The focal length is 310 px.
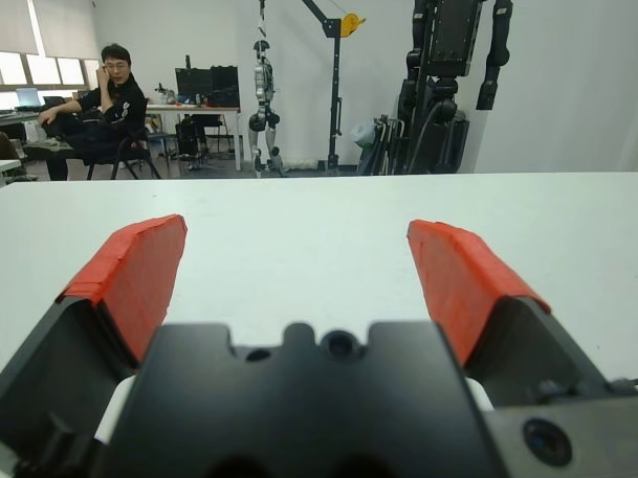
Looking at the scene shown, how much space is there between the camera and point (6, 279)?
298 millimetres

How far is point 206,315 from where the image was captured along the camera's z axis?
0.880ft

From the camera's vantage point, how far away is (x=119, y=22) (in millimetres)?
3859

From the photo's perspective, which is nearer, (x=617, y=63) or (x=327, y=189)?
(x=327, y=189)

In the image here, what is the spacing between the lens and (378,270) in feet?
1.175

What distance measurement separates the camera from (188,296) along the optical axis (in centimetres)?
29.2

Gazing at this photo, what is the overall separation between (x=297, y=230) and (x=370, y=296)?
17.9 centimetres

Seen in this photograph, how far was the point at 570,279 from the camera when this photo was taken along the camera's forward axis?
356 millimetres

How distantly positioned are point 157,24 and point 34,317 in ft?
15.709

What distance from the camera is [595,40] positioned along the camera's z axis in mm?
1926

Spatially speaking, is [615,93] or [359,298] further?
[615,93]

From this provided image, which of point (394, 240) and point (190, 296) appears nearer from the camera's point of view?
point (190, 296)

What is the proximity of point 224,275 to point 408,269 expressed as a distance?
205mm

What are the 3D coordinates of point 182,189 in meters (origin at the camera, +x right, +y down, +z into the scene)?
(-0.274, -0.099, 0.622)

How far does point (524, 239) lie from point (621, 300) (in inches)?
5.85

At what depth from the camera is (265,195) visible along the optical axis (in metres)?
0.611

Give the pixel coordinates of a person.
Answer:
(104, 108)

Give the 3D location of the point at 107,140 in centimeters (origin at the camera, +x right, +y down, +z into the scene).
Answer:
(-161.2, -75.2, 233.6)
